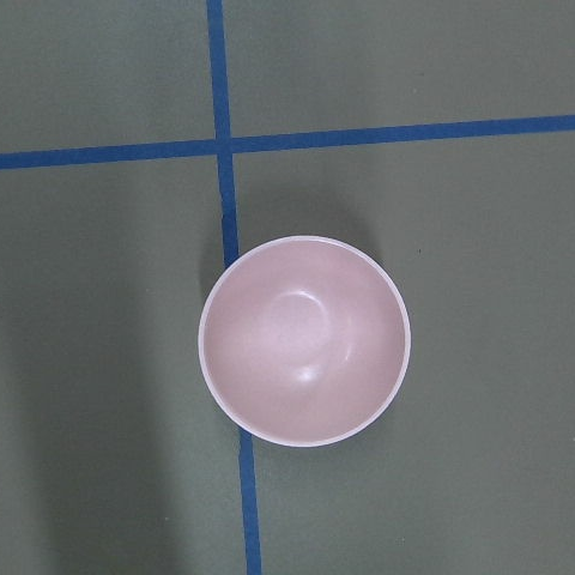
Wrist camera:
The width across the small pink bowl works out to 12 centimeters.
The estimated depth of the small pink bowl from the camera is 37 centimeters.
